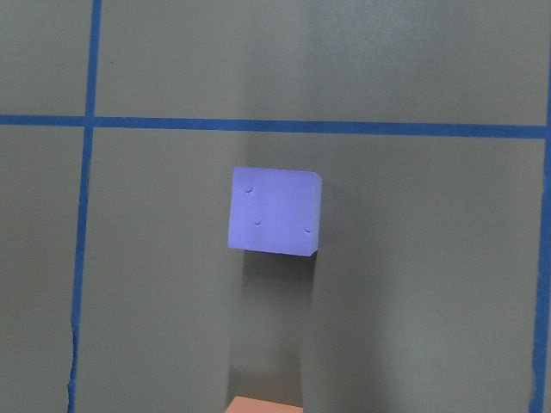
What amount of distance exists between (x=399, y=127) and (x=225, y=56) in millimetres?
166

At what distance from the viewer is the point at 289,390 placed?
0.340 m

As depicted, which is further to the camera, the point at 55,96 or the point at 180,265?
the point at 55,96

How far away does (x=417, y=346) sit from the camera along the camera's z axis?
32.0cm

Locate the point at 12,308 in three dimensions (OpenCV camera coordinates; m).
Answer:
(-0.265, 0.104, 0.399)

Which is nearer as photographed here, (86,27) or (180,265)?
(180,265)

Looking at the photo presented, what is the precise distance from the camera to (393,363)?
323mm

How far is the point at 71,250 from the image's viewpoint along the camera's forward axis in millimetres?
386

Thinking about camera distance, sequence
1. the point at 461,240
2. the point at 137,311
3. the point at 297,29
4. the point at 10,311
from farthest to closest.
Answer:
the point at 10,311 → the point at 137,311 → the point at 297,29 → the point at 461,240

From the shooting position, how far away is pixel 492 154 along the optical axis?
311 millimetres

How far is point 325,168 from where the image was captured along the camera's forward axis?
1.108ft

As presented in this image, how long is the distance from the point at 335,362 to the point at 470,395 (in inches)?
4.21

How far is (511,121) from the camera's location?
0.309 metres

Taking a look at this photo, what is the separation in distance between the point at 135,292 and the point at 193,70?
0.698 ft

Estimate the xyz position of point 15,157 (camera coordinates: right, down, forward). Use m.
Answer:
(-0.264, -0.048, 0.401)

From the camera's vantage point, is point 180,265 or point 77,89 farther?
point 77,89

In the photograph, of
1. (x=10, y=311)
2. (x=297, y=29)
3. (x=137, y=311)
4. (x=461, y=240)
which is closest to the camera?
(x=461, y=240)

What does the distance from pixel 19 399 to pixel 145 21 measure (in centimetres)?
39.3

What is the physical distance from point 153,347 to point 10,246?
18.3 centimetres

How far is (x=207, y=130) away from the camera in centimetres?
36.0

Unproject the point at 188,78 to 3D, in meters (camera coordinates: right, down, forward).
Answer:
(-0.079, -0.116, 0.364)

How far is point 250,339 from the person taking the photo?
0.348 metres

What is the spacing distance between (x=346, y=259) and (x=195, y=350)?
15.9 cm
